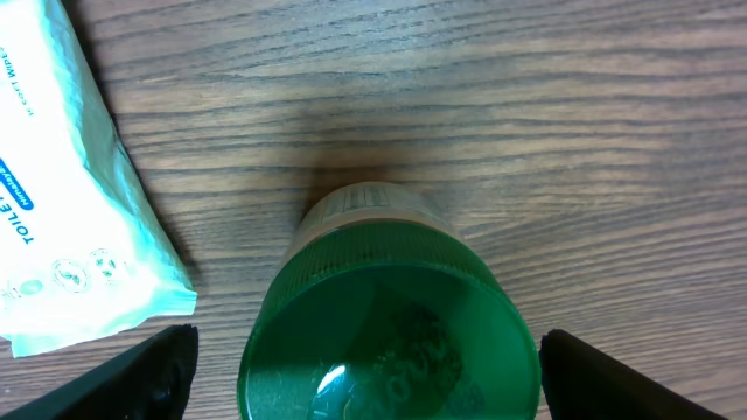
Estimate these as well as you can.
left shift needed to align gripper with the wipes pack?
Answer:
Yep.
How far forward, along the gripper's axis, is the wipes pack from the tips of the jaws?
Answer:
Approximately 4.4 centimeters.
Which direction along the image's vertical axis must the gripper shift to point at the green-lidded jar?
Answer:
Up.
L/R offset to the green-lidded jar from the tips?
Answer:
Right by 0.4 centimeters.
